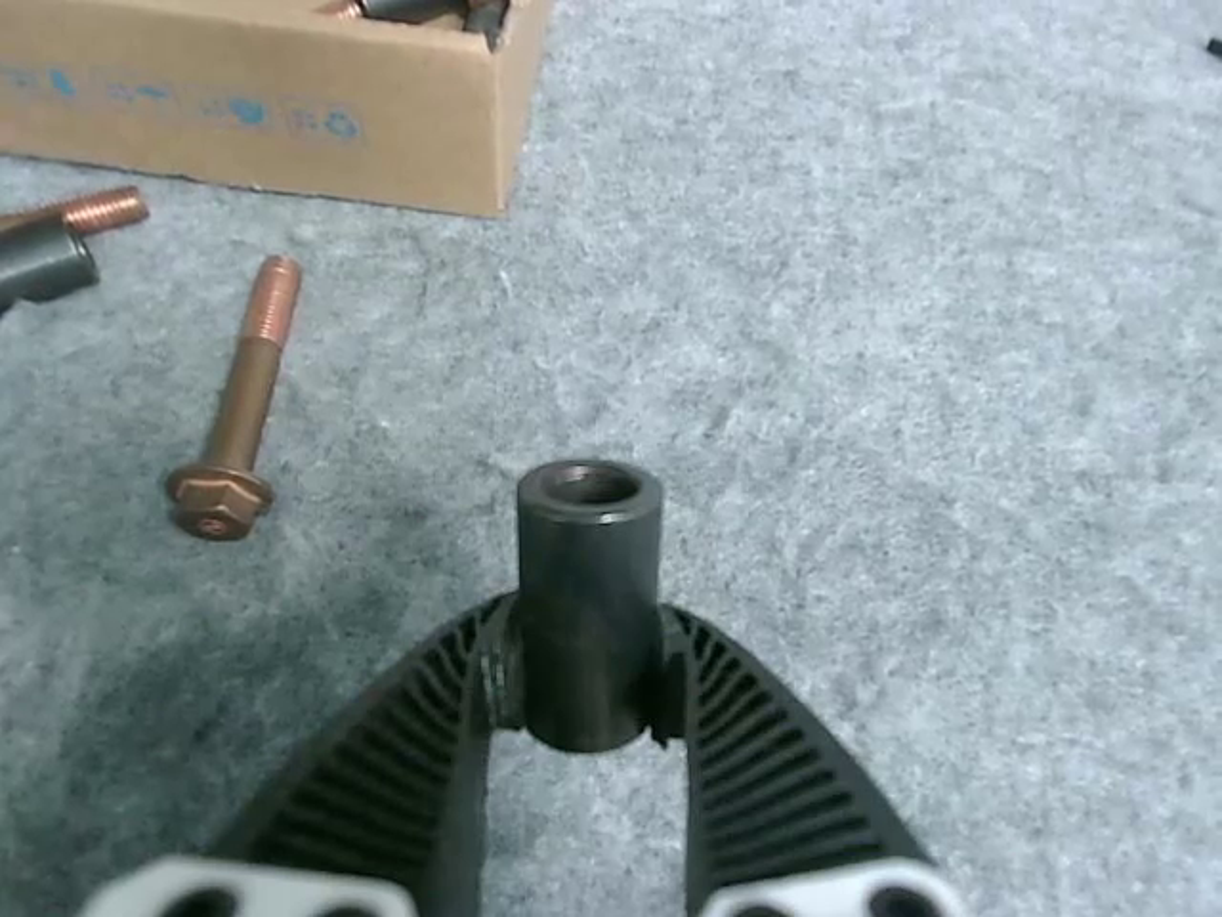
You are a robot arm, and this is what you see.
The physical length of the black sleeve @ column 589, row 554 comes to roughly 41 millimeters.
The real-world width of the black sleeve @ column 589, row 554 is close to 18 millimeters.
